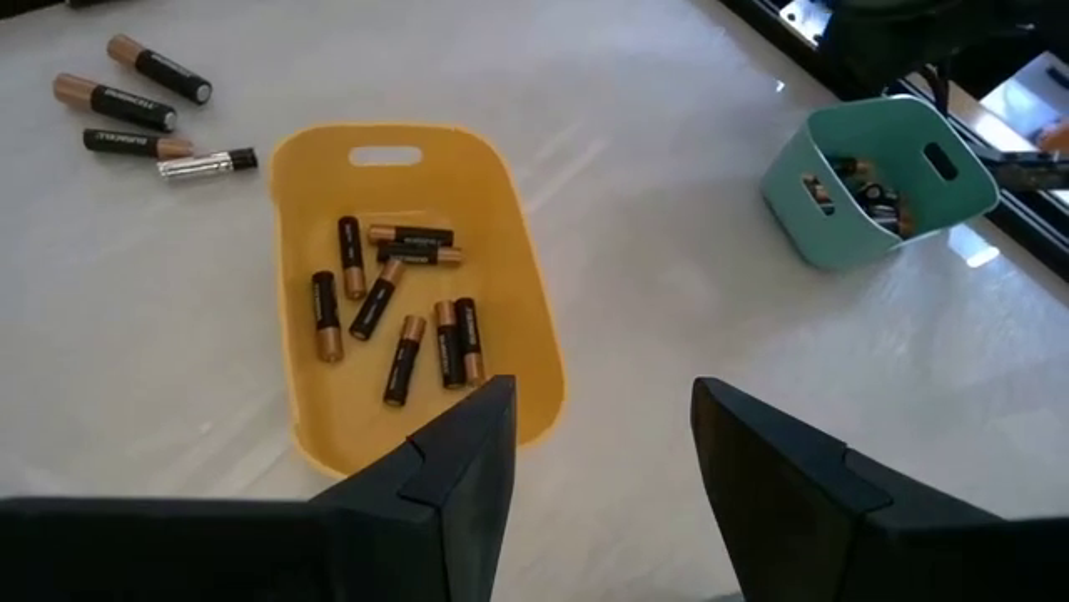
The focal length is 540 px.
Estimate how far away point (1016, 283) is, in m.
0.438
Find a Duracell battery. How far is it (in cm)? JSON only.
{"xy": [79, 92], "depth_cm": 25.8}
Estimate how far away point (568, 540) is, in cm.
24.7
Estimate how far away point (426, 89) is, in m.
0.340
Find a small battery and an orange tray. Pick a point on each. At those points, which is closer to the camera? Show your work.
Small battery: pixel (395, 395), depth: about 24.3 cm
Orange tray: pixel (451, 191), depth: about 28.8 cm
Depths: 24.3 < 28.8
Answer: small battery
